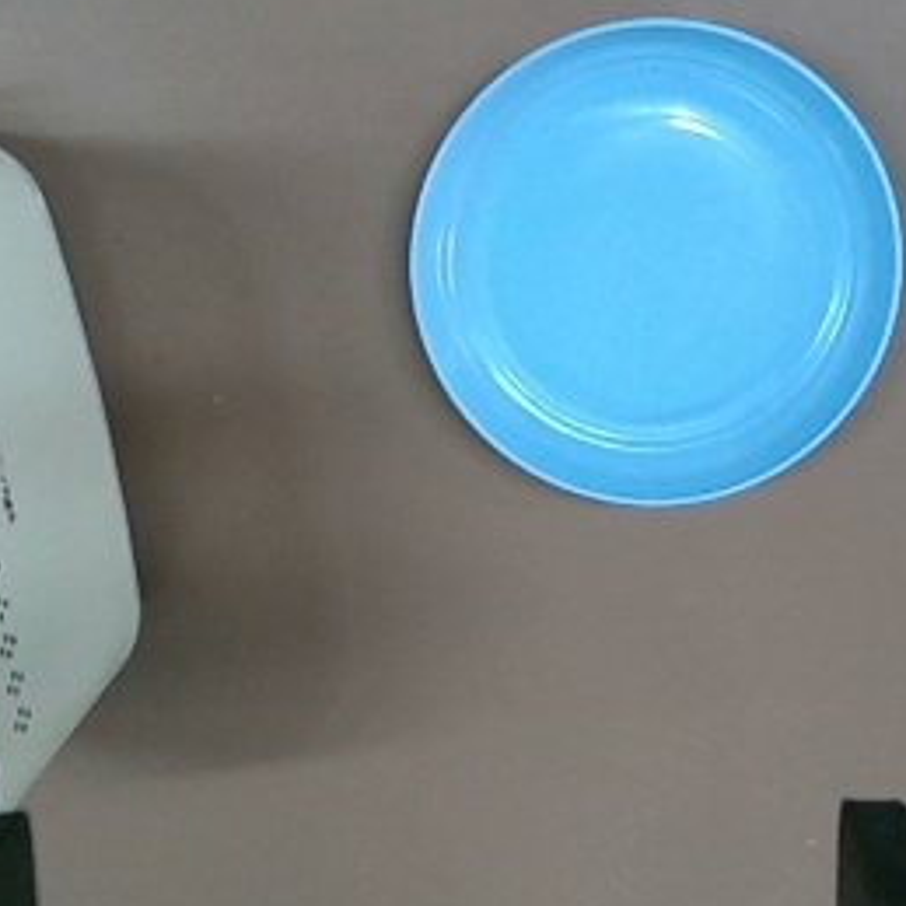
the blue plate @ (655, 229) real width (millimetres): 200
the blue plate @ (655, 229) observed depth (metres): 0.564
